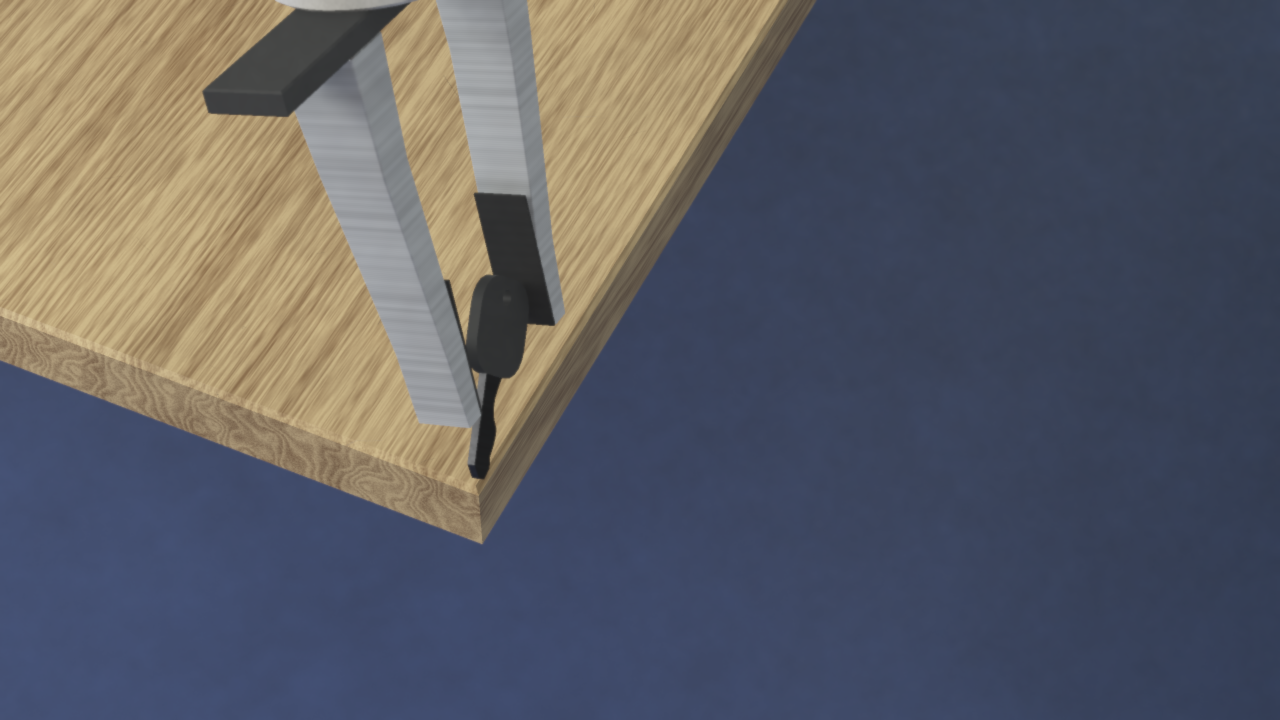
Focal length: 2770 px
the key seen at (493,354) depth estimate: 0.67 m
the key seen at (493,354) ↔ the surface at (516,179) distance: 0.04 m
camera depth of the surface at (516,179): 0.67 m
